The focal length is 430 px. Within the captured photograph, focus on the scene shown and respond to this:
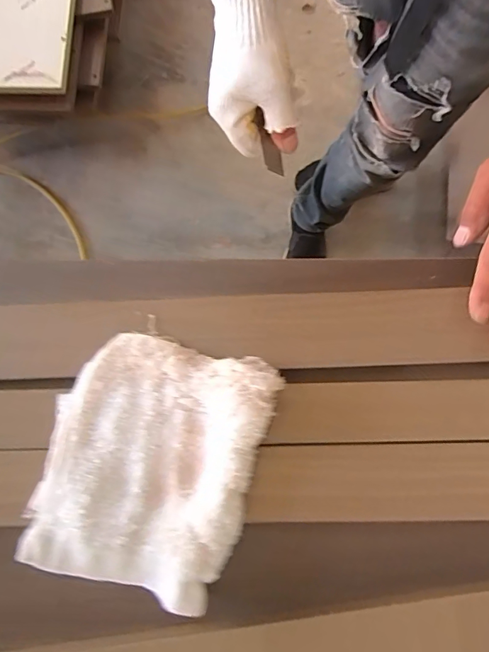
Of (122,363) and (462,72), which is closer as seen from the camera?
(122,363)

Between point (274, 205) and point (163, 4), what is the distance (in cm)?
71.1

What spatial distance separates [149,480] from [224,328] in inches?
5.06

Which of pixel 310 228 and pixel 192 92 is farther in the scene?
pixel 192 92

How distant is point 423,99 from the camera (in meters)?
0.549

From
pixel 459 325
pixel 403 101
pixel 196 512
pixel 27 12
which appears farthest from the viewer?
pixel 27 12

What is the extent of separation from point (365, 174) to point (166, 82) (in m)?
0.714

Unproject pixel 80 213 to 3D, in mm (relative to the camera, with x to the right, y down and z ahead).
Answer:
(-416, -286, 1082)

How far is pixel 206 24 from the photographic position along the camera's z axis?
1.310 metres

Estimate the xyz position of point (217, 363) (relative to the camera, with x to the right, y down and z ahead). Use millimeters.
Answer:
(-20, 27, 320)

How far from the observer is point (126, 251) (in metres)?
1.056

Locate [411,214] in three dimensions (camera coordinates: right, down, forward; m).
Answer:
(0.419, -0.281, 1.065)

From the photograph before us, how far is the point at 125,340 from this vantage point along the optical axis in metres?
0.341

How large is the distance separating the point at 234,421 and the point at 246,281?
0.454 feet

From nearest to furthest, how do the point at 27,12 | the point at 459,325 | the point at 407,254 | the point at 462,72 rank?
the point at 459,325 < the point at 462,72 < the point at 27,12 < the point at 407,254

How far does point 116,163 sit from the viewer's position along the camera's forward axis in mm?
1087

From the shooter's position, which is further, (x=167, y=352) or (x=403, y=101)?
(x=403, y=101)

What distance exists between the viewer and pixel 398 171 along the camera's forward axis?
0.693 m

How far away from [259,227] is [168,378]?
0.808 m

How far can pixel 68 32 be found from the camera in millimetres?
788

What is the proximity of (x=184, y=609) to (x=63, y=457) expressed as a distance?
136 millimetres

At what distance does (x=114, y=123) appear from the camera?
42.91 inches

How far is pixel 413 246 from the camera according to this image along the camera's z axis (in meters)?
1.050
